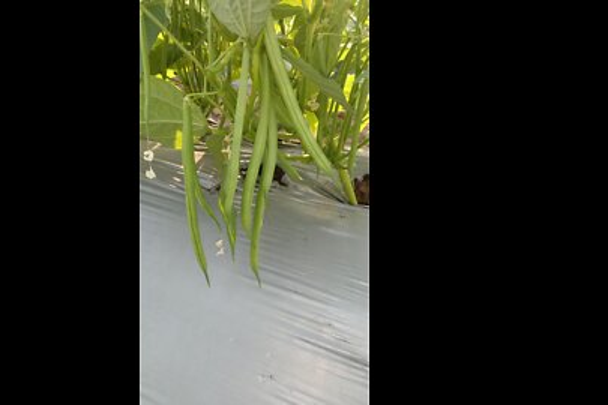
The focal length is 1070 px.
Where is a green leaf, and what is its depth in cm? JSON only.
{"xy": [317, 78], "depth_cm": 79.0}
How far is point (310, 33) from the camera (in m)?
0.834
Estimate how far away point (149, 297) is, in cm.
88.9
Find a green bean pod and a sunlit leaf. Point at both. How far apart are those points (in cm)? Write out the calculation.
Green bean pod: pixel (236, 152), depth ≈ 76.0 cm
Sunlit leaf: pixel (167, 114), depth ≈ 84.4 cm
Difference across the image ≈ 6.5 cm
Depth difference = 84.4 - 76.0 = 8.4 cm
Total distance = sqrt(difference across the image^2 + depth difference^2) = sqrt(6.5^2 + 8.4^2) = 10.6 cm
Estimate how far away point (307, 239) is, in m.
0.871
